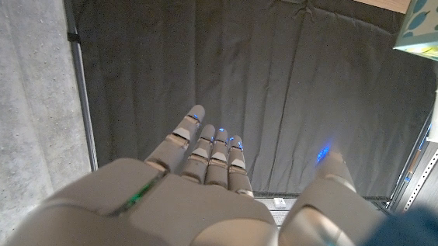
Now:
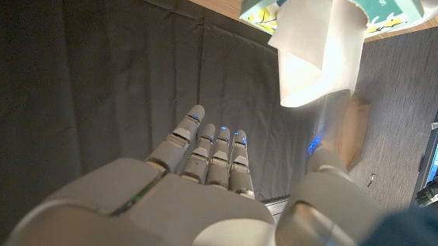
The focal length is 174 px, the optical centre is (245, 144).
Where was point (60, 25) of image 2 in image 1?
[193, 26]
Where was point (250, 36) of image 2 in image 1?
[356, 14]
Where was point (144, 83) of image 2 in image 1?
[244, 71]
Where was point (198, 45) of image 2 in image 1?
[296, 31]
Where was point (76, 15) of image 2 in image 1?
[203, 16]
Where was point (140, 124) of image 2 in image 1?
[237, 107]
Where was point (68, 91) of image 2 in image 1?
[193, 79]
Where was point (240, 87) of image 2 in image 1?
[333, 74]
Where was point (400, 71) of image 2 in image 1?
out of view
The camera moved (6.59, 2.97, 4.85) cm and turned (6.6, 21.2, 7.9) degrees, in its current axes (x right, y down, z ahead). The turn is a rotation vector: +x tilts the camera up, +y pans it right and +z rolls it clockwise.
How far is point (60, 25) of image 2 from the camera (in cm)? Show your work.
Match in image 1: (193, 26)
Lens distortion: small, but non-square pixels can throw off triangulation
Estimated depth ≈ 46.8 cm
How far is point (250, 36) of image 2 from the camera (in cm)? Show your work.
Match in image 1: (356, 14)
Lens distortion: small, but non-square pixels can throw off triangulation
Estimated depth ≈ 77.2 cm
